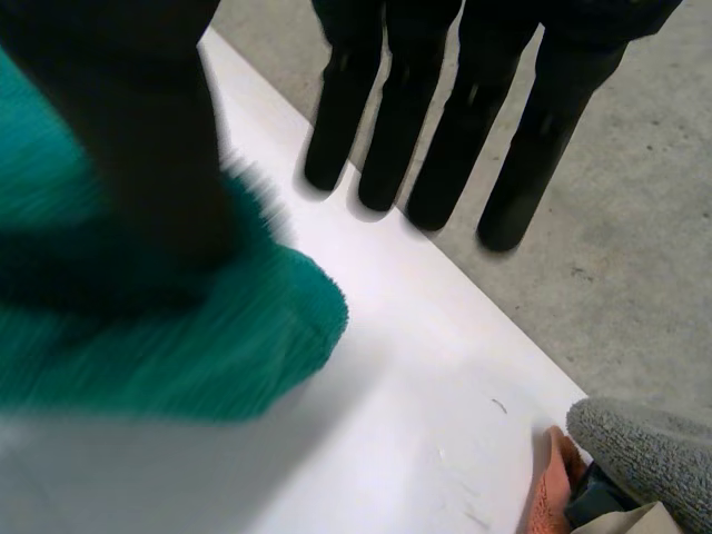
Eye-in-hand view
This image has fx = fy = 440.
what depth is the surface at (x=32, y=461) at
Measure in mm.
146 millimetres

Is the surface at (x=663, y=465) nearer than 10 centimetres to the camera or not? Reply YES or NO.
NO

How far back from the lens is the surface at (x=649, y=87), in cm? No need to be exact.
49 centimetres

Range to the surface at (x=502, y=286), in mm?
610 millimetres

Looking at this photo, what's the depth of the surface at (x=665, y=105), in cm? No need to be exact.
49 centimetres

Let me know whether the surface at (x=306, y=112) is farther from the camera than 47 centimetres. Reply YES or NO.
YES

